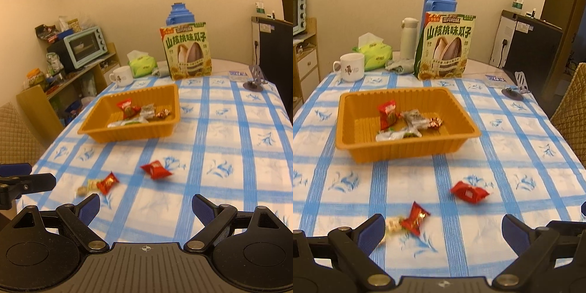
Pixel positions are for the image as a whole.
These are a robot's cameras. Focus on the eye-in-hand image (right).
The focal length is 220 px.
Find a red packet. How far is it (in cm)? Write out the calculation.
Pixel: (469, 192)
Opposite edges: (452, 187), (484, 198)
Apparent size = √((484 − 452)² + (198 − 187)²) = 34 px
Real size ≈ 6.0 cm
Depth = focal length × real size ÷ apparent size = 220 × 6.0 ÷ 34 = 38.8 cm
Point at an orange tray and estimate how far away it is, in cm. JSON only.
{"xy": [352, 151], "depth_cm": 37.2}
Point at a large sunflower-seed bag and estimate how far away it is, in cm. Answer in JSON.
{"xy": [447, 50], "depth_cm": 68.2}
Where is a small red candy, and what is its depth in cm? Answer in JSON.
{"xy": [414, 217], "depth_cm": 32.5}
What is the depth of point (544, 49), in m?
1.042
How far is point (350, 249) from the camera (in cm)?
7.5
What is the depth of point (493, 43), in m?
1.313
